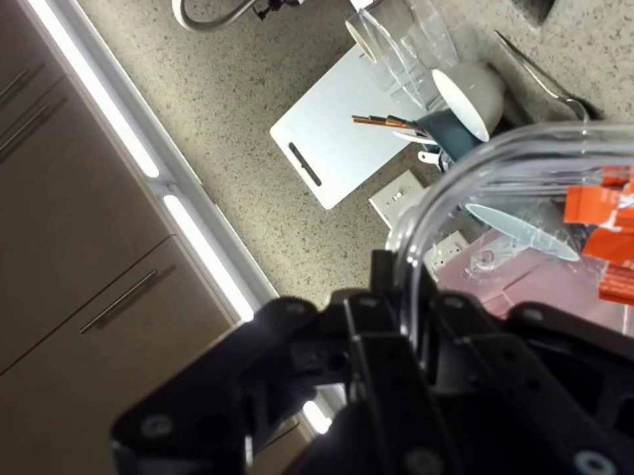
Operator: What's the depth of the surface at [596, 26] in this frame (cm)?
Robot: Looking through the camera, the surface at [596, 26] is about 38.8 cm away.
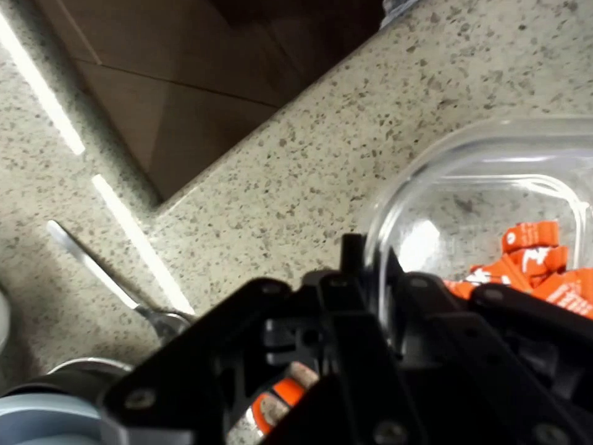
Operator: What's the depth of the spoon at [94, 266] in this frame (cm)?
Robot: Looking through the camera, the spoon at [94, 266] is about 38.3 cm away.
